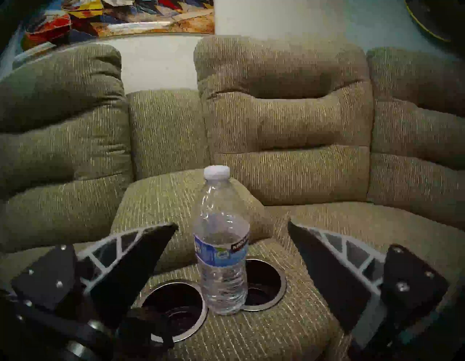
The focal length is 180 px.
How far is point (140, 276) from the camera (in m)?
0.074
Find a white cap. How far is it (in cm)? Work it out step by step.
Location: (213, 172)
Edges: (203, 173), (229, 172)
Size in the image = sqrt((229 - 203)^2 + (173 - 172)^2) = 26 px
True size: about 2.7 cm
Distance from the camera = focal length * true size / size in the image = 180 * 2.7 / 26 = 18.7 cm
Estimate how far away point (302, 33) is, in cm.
105.4
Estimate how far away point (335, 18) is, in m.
1.092
